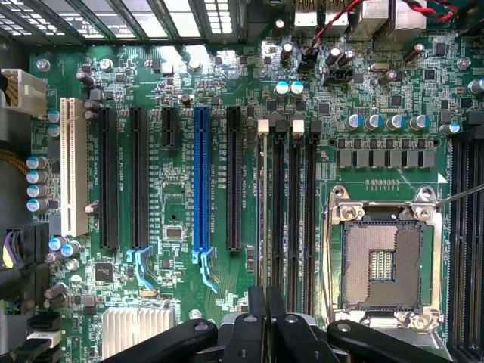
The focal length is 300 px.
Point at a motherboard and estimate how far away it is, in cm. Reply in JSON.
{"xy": [214, 172], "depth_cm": 19.5}
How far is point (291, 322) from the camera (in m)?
0.10
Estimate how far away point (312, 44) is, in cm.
16.8
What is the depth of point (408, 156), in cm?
18.5
